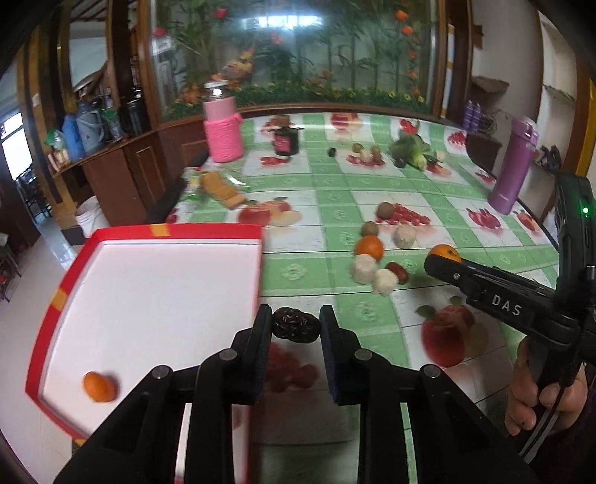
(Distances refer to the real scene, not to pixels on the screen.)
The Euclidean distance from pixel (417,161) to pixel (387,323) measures 39.9 centimetres.
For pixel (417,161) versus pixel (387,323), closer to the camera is pixel (387,323).
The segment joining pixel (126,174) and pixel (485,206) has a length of 164.6 centimetres.
